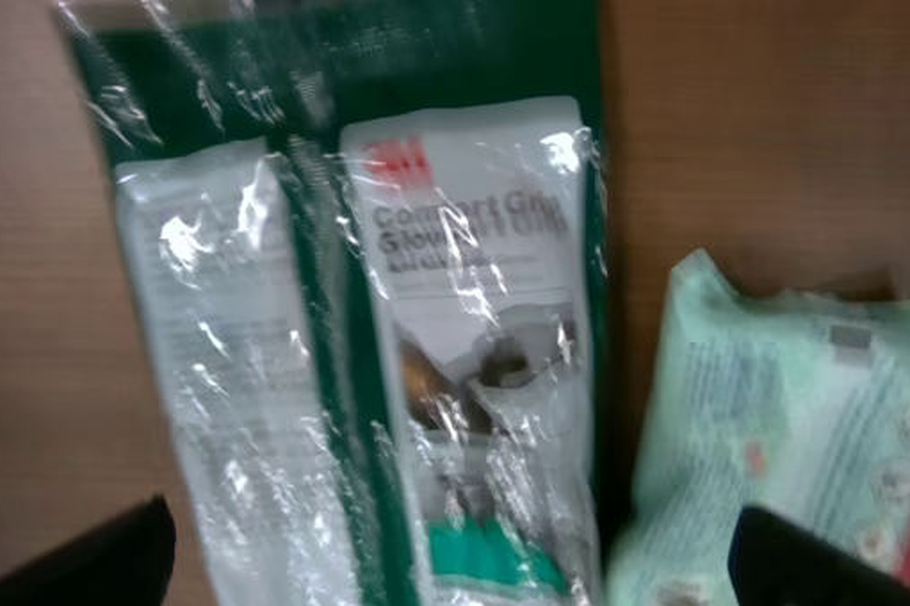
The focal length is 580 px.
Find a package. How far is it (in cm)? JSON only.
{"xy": [422, 321], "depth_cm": 16.0}
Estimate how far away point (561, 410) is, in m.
0.157
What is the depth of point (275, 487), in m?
0.192
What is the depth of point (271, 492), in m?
0.194
